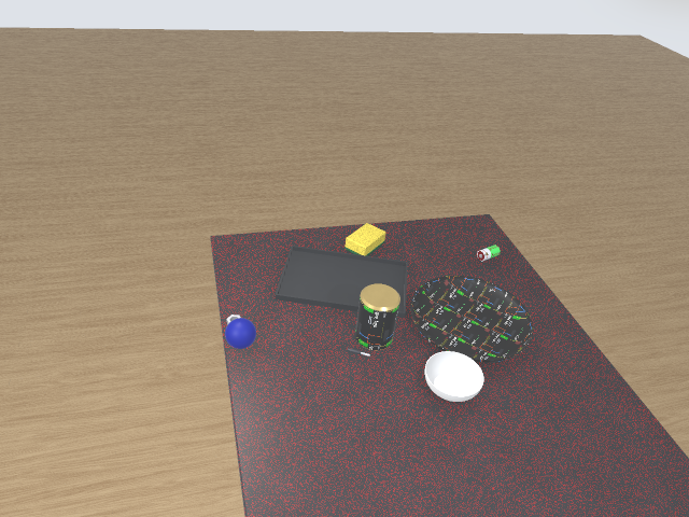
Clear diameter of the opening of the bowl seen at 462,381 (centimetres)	10.1
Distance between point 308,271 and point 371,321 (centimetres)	26.3
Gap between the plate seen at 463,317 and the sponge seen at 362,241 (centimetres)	16.4
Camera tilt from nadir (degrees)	53
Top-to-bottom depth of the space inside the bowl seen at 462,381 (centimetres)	3.5
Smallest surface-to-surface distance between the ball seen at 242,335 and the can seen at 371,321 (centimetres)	18.9
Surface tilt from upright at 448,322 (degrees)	90
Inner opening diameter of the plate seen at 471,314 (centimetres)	24.1
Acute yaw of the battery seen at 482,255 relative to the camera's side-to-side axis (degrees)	32
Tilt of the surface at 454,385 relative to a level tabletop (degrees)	0
